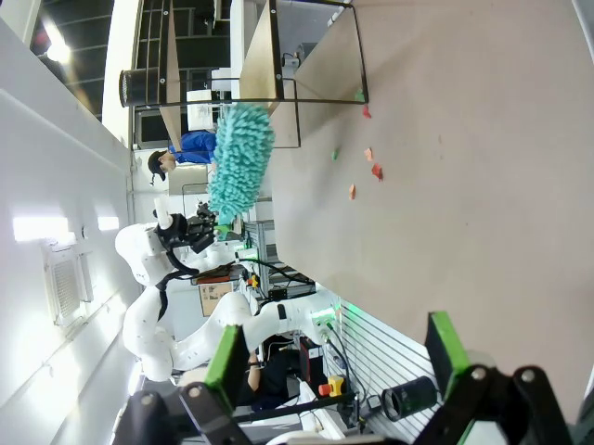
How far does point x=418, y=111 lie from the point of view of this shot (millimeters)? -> Measured from the camera, point x=418, y=111 is 414 millimetres away.
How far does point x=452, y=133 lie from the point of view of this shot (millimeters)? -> Measured from the camera, point x=452, y=133 is 355 millimetres away.
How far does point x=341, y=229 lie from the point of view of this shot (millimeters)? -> Measured from the camera, point x=341, y=229 is 748 millimetres away.
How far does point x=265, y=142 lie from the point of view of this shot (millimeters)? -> Measured from the camera, point x=265, y=142 is 546 millimetres away.
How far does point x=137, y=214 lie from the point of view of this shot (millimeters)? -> Measured from the camera, point x=137, y=214 is 4986 millimetres away.
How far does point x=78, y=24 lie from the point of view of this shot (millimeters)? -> Measured from the camera, point x=78, y=24 is 3810 millimetres away.
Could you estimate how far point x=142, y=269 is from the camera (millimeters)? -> The z-distance from the camera to point x=142, y=269 is 781 millimetres.
